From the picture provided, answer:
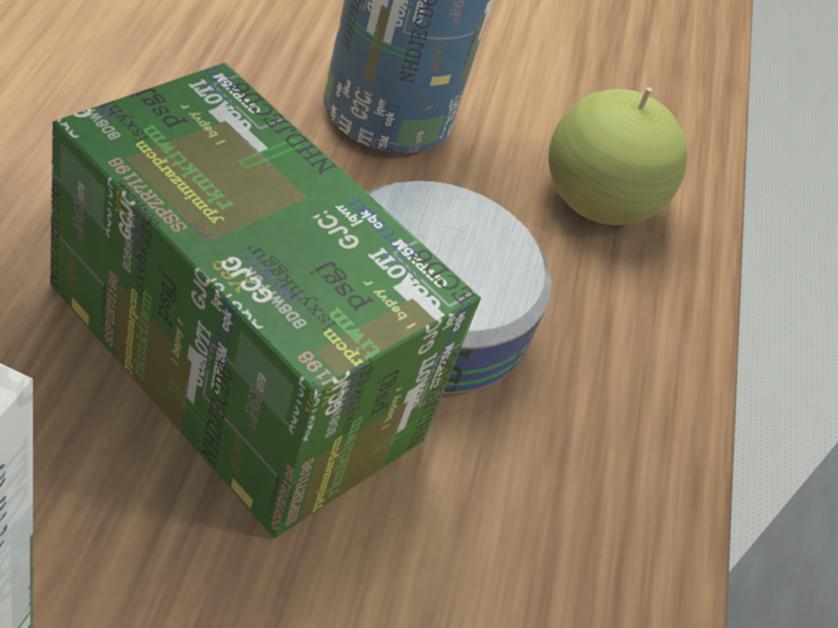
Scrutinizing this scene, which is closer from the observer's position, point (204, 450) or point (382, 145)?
point (204, 450)

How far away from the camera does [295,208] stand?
378 millimetres

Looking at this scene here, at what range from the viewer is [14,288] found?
43.1 cm

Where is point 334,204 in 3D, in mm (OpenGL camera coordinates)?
(-27, 35, -384)

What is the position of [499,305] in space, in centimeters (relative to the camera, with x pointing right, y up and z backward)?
(2.9, 0.3, -43.3)

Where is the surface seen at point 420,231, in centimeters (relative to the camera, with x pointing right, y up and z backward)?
(0.0, 3.1, -45.0)

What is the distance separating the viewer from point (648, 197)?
50.1 cm

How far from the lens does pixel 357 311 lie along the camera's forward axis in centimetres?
35.5

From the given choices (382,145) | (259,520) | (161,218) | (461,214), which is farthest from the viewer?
(382,145)

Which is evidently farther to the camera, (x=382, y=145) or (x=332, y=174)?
(x=382, y=145)

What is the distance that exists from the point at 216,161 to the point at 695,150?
286 mm

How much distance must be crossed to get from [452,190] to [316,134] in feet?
0.288

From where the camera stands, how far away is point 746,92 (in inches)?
24.87

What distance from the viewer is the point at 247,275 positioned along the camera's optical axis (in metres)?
0.355

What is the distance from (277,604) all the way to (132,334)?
0.103 metres

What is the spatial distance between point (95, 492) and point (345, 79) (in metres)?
0.213

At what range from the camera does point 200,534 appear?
38.3 cm

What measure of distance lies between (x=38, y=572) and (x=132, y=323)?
86mm

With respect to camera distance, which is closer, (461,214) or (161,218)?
(161,218)

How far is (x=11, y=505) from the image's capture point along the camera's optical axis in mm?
198

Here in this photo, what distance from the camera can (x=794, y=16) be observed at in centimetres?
259.5

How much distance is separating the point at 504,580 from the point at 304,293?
0.121m

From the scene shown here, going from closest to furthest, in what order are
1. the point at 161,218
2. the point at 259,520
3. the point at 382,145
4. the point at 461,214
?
the point at 161,218, the point at 259,520, the point at 461,214, the point at 382,145
